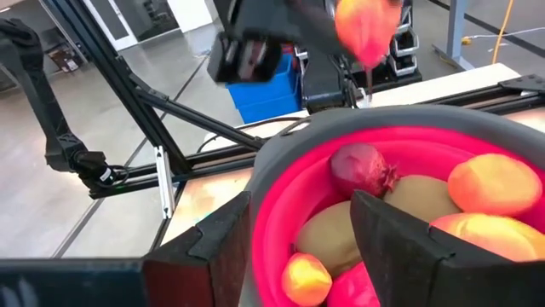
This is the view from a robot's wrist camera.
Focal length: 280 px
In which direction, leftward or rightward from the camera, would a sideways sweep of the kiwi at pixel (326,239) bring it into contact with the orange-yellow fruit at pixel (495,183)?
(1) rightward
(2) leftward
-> 1
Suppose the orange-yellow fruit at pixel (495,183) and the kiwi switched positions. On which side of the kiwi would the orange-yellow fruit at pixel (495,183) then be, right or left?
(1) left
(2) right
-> 1
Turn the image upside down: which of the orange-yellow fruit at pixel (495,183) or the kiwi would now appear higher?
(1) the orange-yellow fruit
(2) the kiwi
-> 2
